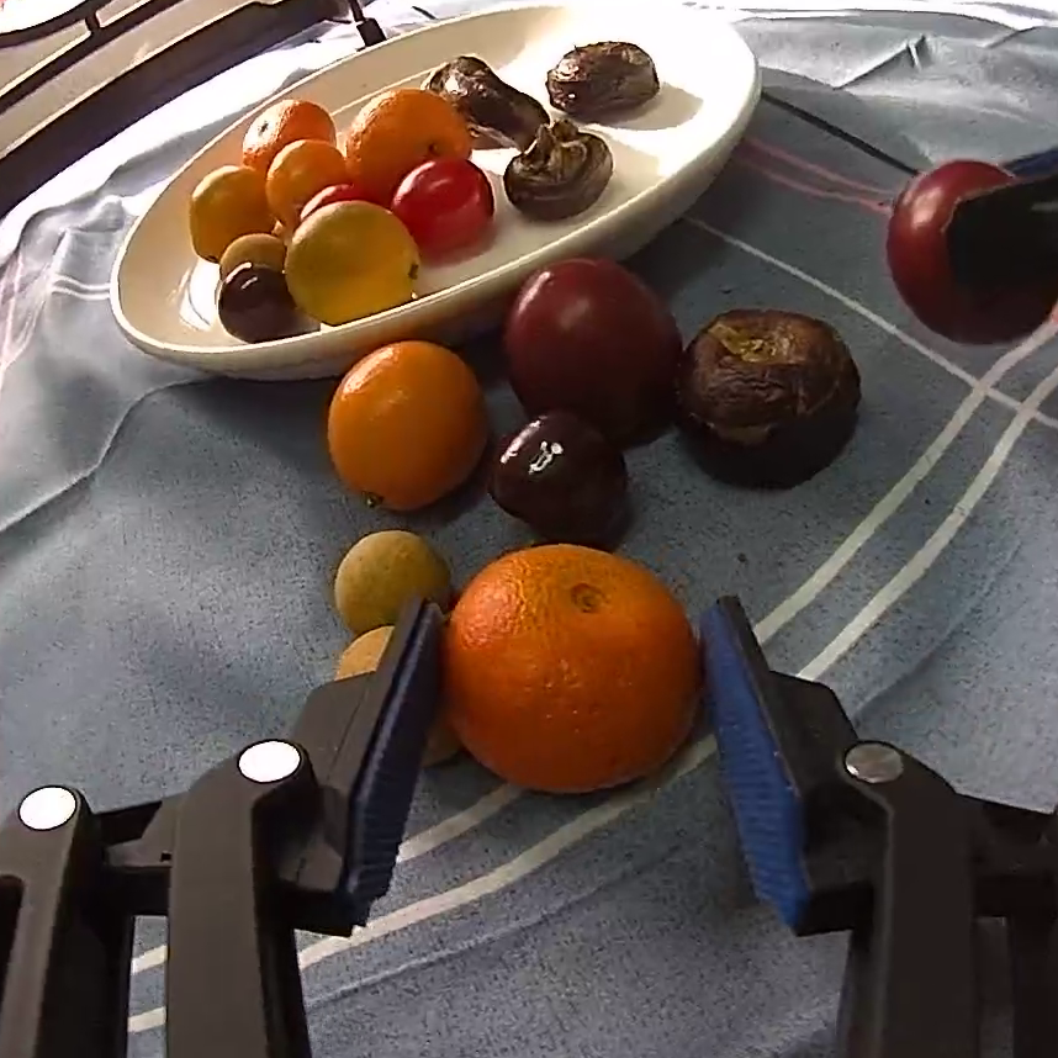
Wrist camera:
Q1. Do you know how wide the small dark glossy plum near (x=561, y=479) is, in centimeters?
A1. 3.1 centimeters

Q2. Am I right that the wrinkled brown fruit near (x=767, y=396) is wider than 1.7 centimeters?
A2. Yes

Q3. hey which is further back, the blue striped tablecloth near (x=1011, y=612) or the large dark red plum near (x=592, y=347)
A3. The large dark red plum

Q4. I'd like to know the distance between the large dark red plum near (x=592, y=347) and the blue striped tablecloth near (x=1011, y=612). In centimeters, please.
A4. 10.2 centimeters

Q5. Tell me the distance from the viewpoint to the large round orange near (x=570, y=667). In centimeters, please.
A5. 10.5 centimeters

